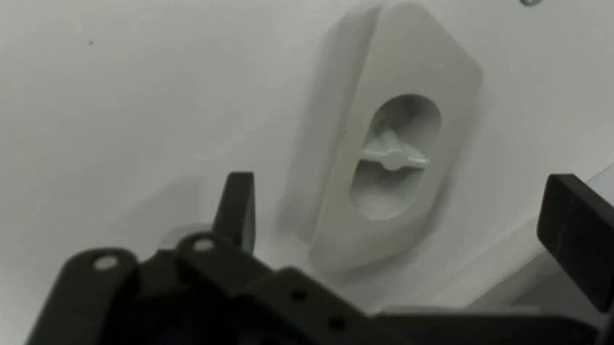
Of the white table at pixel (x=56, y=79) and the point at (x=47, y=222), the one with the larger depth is the point at (x=47, y=222).
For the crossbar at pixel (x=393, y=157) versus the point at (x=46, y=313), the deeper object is the crossbar at pixel (x=393, y=157).
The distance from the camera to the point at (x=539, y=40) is 16 centimetres.
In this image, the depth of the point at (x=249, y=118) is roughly 16 centimetres.
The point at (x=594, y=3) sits 15 centimetres from the camera.
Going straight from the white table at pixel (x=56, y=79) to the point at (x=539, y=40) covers 14 centimetres.
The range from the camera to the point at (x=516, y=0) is 15 centimetres.
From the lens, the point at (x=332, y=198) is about 16 centimetres away.
